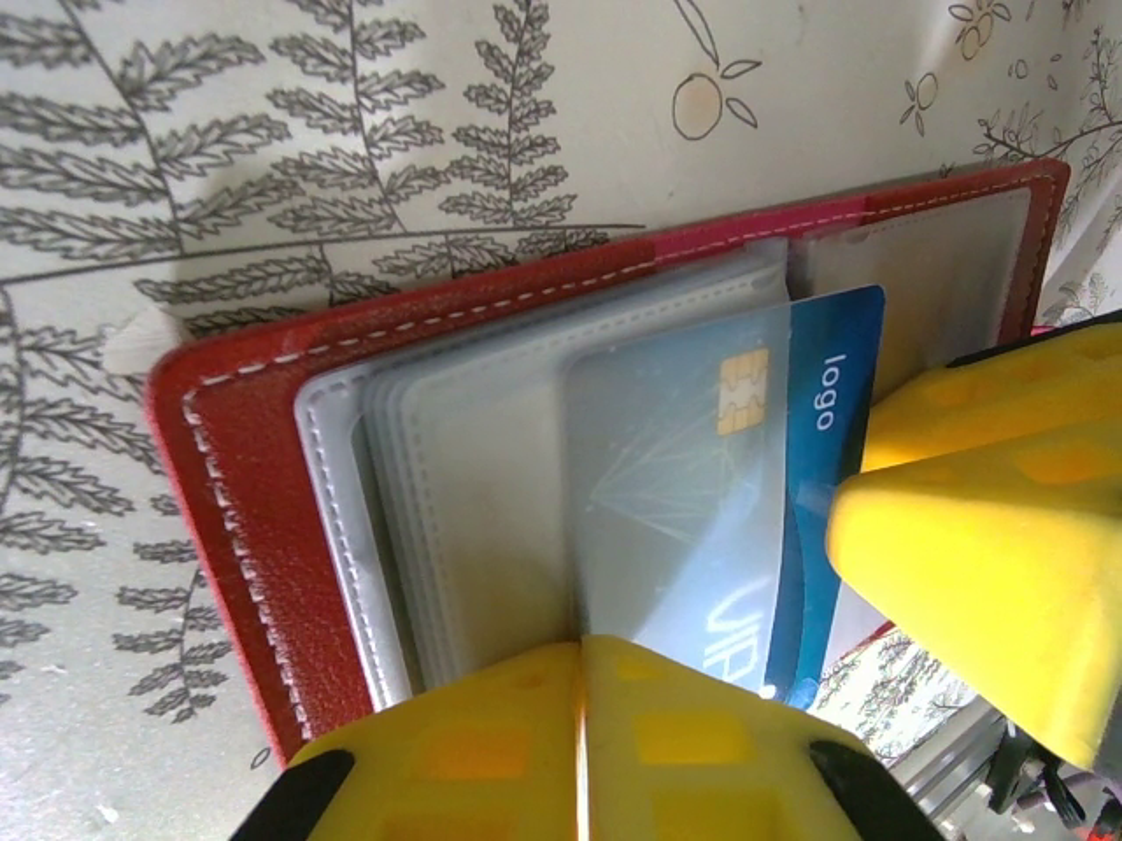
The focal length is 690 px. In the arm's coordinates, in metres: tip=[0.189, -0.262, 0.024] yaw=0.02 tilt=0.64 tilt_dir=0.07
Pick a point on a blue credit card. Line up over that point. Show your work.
Blue credit card: at (835, 412)
Going straight down, the gripper lands at: (531, 624)
Offset right in the image ≈ 0.047 m
Offset up in the image ≈ 0.027 m
Image right, in the arm's axes = (cos(yaw), sin(yaw)) = (cos(0.02), sin(0.02)) = (1.000, 0.020)
Image up, in the arm's axes = (-sin(yaw), cos(yaw)) = (-0.020, 1.000)
Move = offset right * image right + offset up * image up = 0.047 * (1.000, 0.020) + 0.027 * (-0.020, 1.000) = (0.046, 0.028) m
Target = tip + move = (0.189, -0.262) + (0.046, 0.028) = (0.235, -0.234) m
Distance to move = sqrt(0.046^2 + 0.028^2) = 0.054 m
Already lined up (within 0.02 m)? 0.054 >= 0.02, so no
